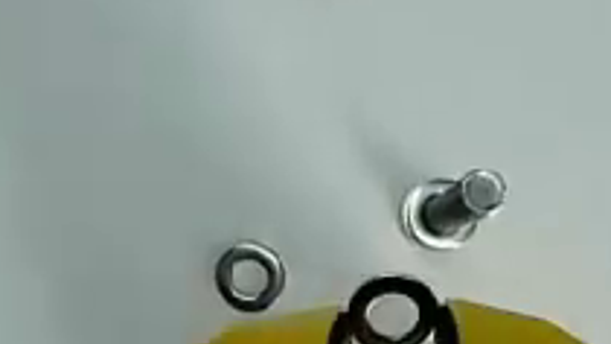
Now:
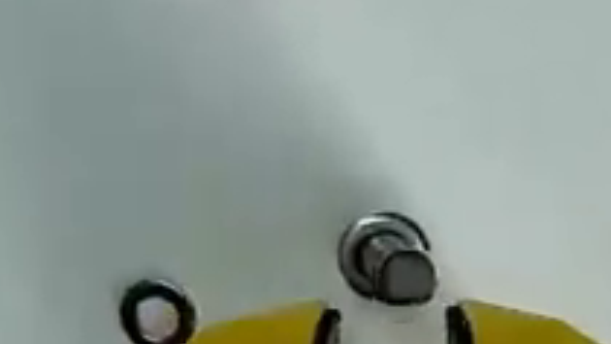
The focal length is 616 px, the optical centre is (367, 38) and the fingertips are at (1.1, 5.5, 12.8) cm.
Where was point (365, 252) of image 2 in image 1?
[434, 226]
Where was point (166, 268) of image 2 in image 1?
[255, 234]
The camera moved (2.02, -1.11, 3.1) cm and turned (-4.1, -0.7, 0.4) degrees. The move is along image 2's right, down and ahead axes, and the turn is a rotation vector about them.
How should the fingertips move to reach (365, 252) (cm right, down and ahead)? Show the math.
In image 1: (434, 226)
Lens distortion: small
Without the rotation = (434, 226) rotated by (4.1, 0.7, -0.4) degrees = (441, 179)
Shift in x = 441 − 365 = 76 px
Pixels from centre = 441 − 367 = 74 px
Depth = (focal length × move right − pixels from centre × move ahead) ÷ shift = (616 × 2.02 − 74 × 3.1) ÷ 76 = (1244.32 − 229.4) ÷ 76 = 1014.92 ÷ 76 = 13.4 cm
Right of the camera ≈ -0.1 cm
Down from the camera ≈ 4.8 cm
Offset = (right, down, depth) − fingertips = (-0.1, 4.8, 13.4) − (1.1, 5.5, 12.8) = (-1.2, -0.7, 0.6) cm
Would closing now pinch that exact spot? maybe
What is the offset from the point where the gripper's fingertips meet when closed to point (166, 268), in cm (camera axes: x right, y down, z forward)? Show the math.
In image 1: (255, 234)
Lens distortion: too large to triangulate
Depth ≈ 13.9 cm
Right of the camera ≈ -5.0 cm
Down from the camera ≈ 5.7 cm
Offset = (right, down, depth) − fingertips = (-5.0, 5.7, 13.9) − (1.1, 5.5, 12.8) = (-6.1, 0.2, 1.1) cm
Would closing now pinch that exact spot? no
